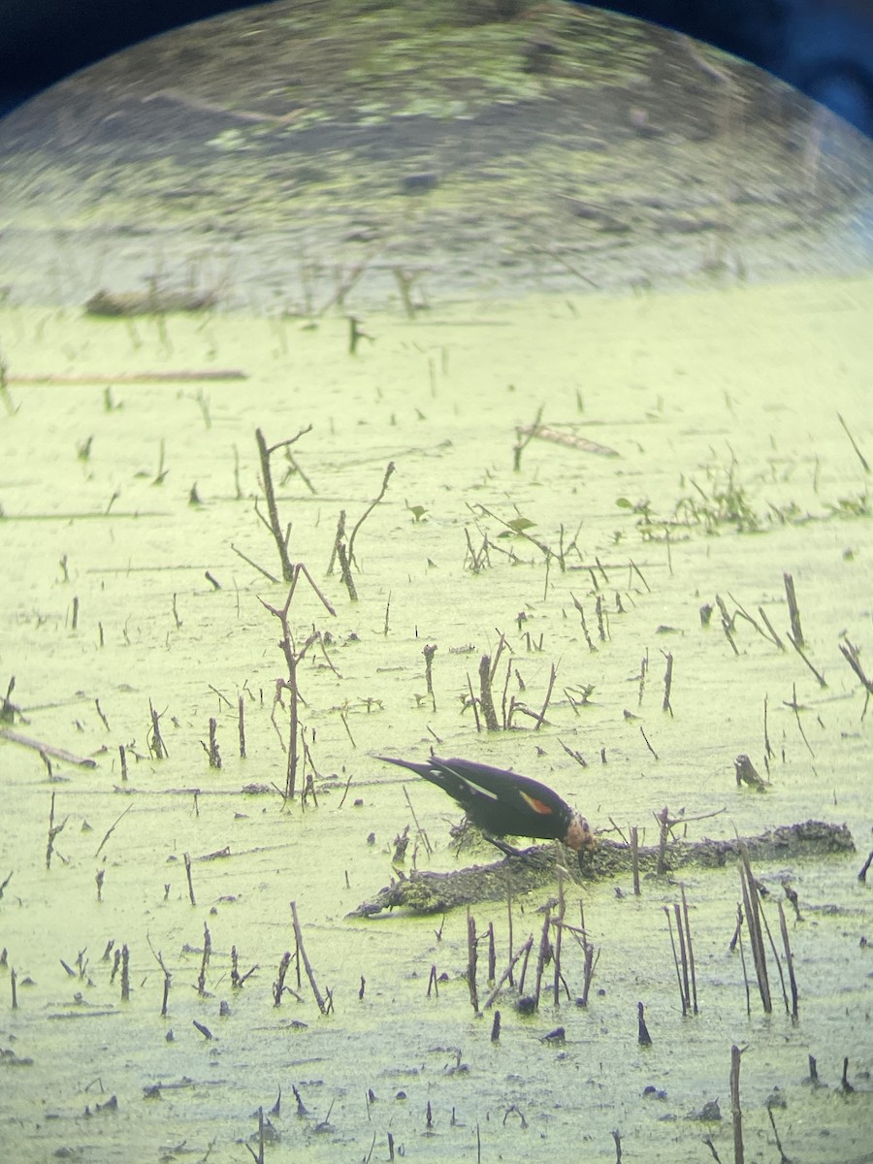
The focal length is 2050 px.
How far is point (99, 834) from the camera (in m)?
2.146
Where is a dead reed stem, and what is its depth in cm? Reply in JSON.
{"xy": [755, 927], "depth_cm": 186.9}
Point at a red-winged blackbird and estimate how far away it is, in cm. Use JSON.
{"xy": [504, 802], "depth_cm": 196.8}
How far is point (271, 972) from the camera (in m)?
1.953
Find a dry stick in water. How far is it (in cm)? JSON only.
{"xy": [291, 669], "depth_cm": 209.7}
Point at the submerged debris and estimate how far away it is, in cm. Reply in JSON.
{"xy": [596, 866], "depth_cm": 207.0}
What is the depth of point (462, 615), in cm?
245.5
